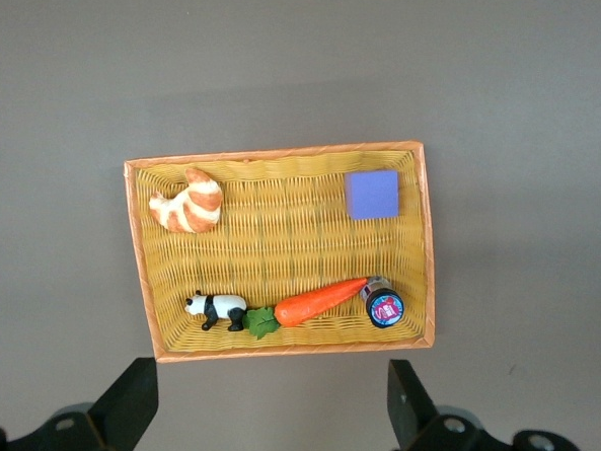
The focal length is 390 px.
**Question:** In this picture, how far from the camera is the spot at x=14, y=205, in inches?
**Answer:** ~23 inches

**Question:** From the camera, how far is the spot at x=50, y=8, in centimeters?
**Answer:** ~55 centimeters

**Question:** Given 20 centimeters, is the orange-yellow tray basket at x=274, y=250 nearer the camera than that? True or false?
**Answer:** false

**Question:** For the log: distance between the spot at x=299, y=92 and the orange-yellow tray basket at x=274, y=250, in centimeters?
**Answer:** ~23 centimeters

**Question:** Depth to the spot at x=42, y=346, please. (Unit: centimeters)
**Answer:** ~61 centimeters

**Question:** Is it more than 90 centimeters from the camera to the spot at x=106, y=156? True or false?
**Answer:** false

